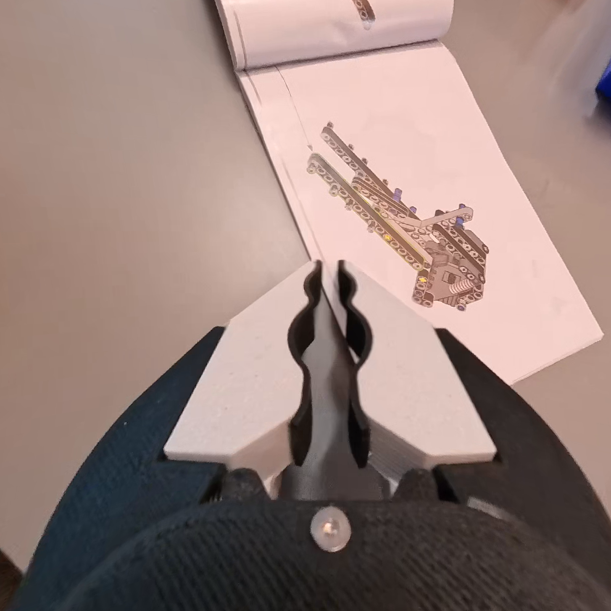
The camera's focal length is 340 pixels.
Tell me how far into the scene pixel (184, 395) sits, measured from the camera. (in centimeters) Its depth is about 7.8 centimeters.
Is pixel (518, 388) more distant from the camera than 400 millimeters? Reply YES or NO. NO
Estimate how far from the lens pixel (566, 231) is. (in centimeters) 17.6 centimeters.
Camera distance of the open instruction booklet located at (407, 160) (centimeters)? Estimated at 17.6 centimeters.
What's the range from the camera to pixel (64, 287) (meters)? 0.145 meters or so.
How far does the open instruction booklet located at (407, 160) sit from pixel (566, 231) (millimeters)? Estimated: 98 millimeters.
